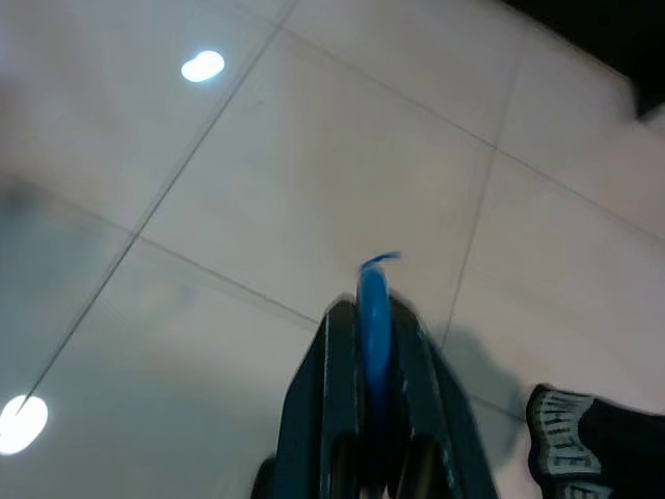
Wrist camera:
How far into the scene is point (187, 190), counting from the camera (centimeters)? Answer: Seen from the camera, point (187, 190) lies at a depth of 74.8 centimeters.
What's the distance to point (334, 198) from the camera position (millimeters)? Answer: The distance between the lens and point (334, 198) is 805 millimeters.
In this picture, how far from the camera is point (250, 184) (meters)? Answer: From where the picture was taken, point (250, 184) is about 0.780 meters away.
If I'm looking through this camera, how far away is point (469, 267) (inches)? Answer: Point (469, 267) appears at a camera distance of 31.9 inches.
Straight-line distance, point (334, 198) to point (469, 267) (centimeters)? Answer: A string stretched from point (334, 198) to point (469, 267) would measure 29.5 centimeters.
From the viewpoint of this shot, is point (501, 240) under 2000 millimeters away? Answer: yep
